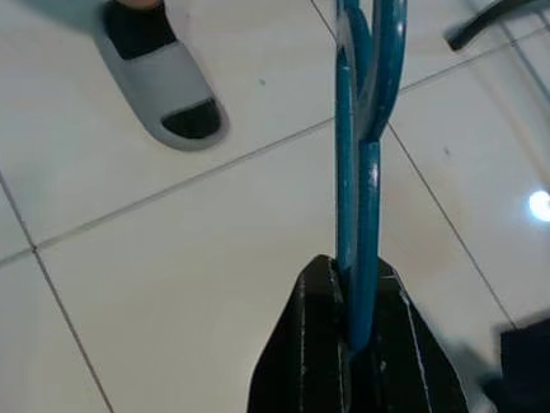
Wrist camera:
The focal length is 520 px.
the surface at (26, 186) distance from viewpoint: 0.718 m
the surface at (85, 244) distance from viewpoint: 0.710 m
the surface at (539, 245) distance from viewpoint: 0.883 m
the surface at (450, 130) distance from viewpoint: 0.916 m
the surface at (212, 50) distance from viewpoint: 0.843 m
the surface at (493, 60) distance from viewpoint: 0.994 m
